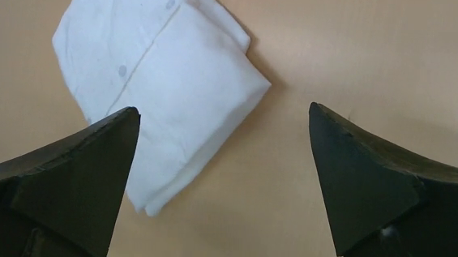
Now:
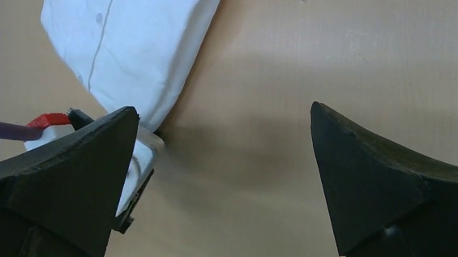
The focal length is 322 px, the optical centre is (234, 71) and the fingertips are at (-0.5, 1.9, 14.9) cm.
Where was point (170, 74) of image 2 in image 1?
[192, 159]
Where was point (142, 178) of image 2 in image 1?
out of view
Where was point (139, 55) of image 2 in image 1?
[162, 126]
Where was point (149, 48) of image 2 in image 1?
[174, 122]
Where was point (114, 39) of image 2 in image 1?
[136, 99]
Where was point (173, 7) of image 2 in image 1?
[211, 97]
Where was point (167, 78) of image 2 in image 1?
[188, 161]
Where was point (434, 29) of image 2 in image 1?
out of view
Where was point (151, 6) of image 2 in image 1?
[185, 85]
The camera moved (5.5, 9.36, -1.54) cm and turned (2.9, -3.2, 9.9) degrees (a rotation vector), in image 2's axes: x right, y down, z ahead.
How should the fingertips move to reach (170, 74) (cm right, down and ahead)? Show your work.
In image 1: (192, 159)
Lens distortion: small
With the camera's turn undone = (192, 159) rotated by (-2.9, 3.2, -9.9) degrees = (227, 181)
Parallax in y = 181 - 74 = 107 px
Pixels from centre = 181 - 71 = 110 px
Depth = (focal length · move down - pixels from centre · move ahead) / parallax = (322 · 9.36 - 110 · (-1.54)) / 107 = (3013.92 - (-169.4)) / 107 = 3183.32 / 107 = 29.8 cm
Right of the camera = (x - centre x) · depth / focal length = (170 - 234) · 29.8 / 322 = -5.9 cm
Down from the camera = (y - centre y) · depth / focal length = (74 - 71) · 29.8 / 322 = 0.3 cm
Offset = (right, down, depth) - fingertips = (-5.9, 0.3, 29.8) - (-0.5, 1.9, 14.9) = (-5.4, -1.6, 14.9) cm
Between the fingers? no
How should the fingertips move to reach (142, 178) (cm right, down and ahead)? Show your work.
In image 1: out of view, so can't triangulate
Estimated depth ≈ 23.4 cm
Right of the camera = (x - centre x) · depth / focal length = (142 - 234) · 23.4 / 322 = -6.7 cm
Down from the camera = (y - centre y) · depth / focal length = (178 - 71) · 23.4 / 322 = 7.8 cm
Offset = (right, down, depth) - fingertips = (-6.7, 7.8, 23.4) - (-0.5, 1.9, 14.9) = (-6.2, 5.9, 8.5) cm
Between the fingers? no
